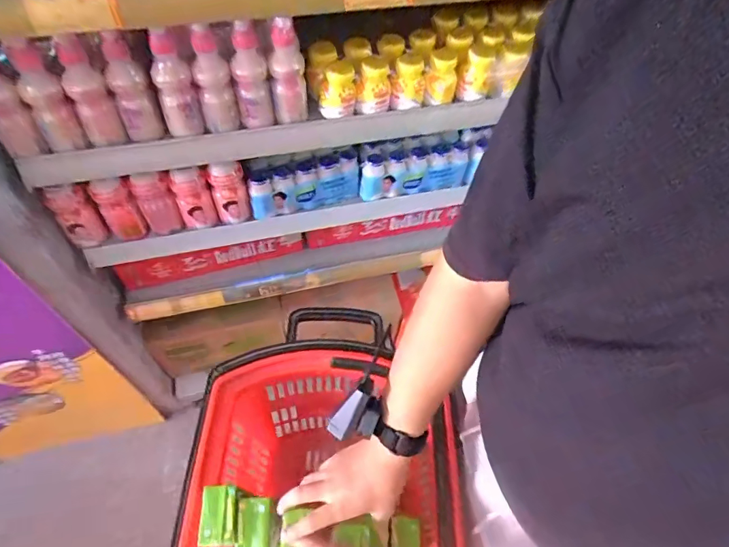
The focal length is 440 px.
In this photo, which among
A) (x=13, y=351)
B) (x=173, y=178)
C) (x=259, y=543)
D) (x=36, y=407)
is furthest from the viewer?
(x=36, y=407)

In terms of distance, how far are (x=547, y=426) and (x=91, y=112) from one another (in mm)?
650

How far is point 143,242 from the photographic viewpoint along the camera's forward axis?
2.551 feet

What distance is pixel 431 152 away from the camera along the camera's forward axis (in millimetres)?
869

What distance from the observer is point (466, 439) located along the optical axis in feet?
1.843

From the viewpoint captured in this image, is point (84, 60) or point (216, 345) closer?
point (84, 60)

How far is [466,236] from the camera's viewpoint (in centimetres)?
37.2

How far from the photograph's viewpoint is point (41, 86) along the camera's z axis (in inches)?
21.35

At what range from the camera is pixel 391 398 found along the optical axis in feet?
1.527

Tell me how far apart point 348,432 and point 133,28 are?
1.661 feet

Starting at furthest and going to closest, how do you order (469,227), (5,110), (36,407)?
(36,407) → (5,110) → (469,227)

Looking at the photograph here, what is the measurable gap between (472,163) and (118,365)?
2.936ft

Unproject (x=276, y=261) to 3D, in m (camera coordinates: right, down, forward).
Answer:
(-0.206, -0.027, 1.025)

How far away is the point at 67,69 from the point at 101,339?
0.570m

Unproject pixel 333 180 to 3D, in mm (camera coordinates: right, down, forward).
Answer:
(-59, -174, 846)

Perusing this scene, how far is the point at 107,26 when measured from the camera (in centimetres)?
49.5

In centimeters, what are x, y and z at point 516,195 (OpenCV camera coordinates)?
(11.0, -5.6, 32.6)

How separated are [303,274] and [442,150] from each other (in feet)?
1.296

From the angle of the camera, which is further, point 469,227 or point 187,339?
point 187,339

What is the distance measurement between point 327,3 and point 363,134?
19.3 centimetres

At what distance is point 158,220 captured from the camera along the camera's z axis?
0.769 meters

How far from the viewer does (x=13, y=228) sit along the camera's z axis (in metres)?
0.642
